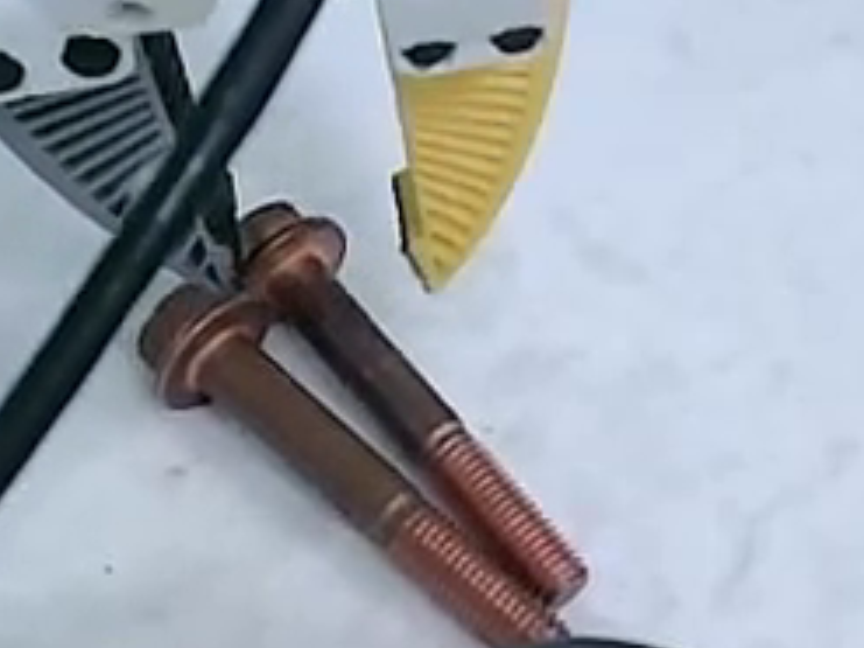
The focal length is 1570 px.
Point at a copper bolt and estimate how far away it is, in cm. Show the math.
Position in the image: (295, 253)
Edge pixels: (250, 214), (578, 555)
Span in pixels = √((578 − 250)² + (555 − 214)²) = 473 px
Actual span ≈ 7.1 cm
Distance = focal length × actual span ÷ span in pixels = 1570 × 7.1 ÷ 473 = 23.6 cm
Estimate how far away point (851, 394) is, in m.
0.264
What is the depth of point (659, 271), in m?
0.271
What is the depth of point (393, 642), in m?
0.215
